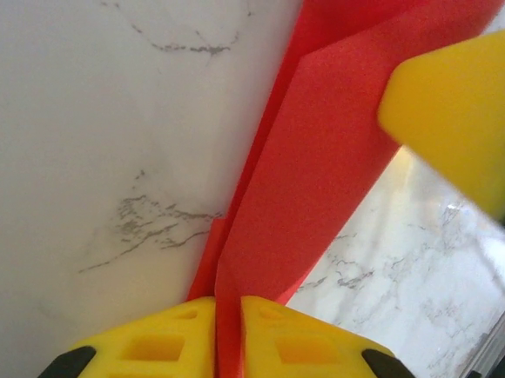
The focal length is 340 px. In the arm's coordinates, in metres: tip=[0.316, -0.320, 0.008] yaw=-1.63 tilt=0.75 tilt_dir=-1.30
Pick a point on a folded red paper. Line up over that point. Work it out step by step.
Folded red paper: at (313, 191)
Where the gripper would land: (228, 313)
Error right in the picture ≈ 0.021 m
Error up in the picture ≈ 0.033 m
Picture right, in the arm's axes = (cos(yaw), sin(yaw)) = (cos(-1.63), sin(-1.63)) = (-0.059, -0.998)
Picture up, in the arm's axes = (-sin(yaw), cos(yaw)) = (0.998, -0.059)
Move = error right × picture right + error up × picture up = 0.021 × (-0.059, -0.998) + 0.033 × (0.998, -0.059) = (0.032, -0.023) m
Target = tip + move = (0.316, -0.320) + (0.032, -0.023) = (0.348, -0.343) m
Length of the move = √(0.032² + (-0.023)²) = 0.039 m
Lined up to begin with (within 0.02 m)? 0.039 ≥ 0.02, so no
